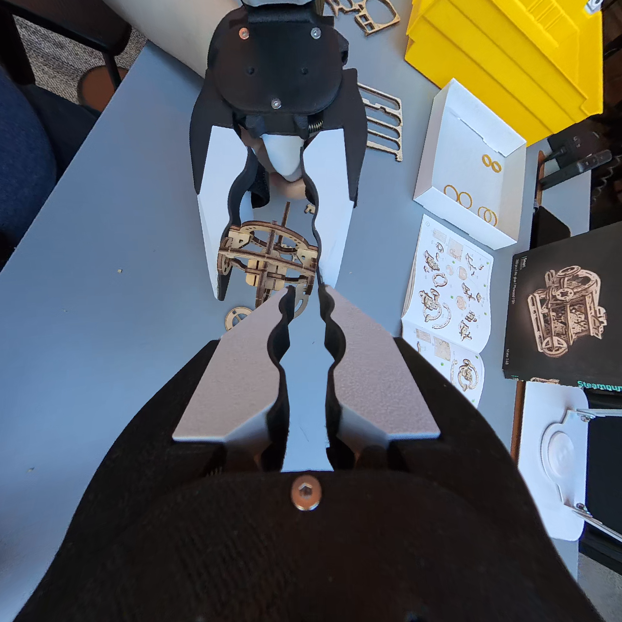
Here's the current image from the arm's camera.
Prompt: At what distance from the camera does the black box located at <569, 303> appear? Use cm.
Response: approx. 33.0 centimetres

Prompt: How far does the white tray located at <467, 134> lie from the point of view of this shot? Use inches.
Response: approx. 16.4 inches

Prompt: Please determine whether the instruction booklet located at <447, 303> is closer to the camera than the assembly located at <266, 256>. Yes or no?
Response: no

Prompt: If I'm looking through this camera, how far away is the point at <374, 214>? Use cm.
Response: approx. 32.7 centimetres

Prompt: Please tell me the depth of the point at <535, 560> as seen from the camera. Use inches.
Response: approx. 1.8 inches

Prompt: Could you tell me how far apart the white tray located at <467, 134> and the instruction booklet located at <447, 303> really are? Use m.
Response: approx. 0.288 metres

